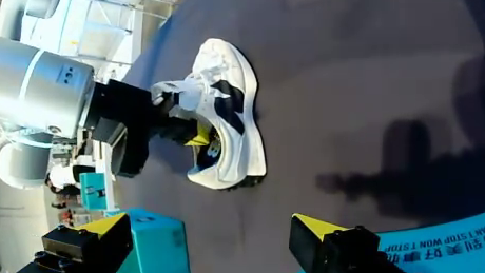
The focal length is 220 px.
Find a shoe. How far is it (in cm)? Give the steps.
Position in the image: (216, 94)
Opposite edges: (193, 64), (246, 181)
Size in the image = √((246 − 193)² + (181 − 64)²) = 128 px
Actual size ≈ 21.7 cm
Depth = focal length × actual size / size in the image = 220 × 21.7 / 128 = 37.3 cm
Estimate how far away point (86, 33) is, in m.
3.243
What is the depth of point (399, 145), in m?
0.200
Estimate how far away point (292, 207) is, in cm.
31.9
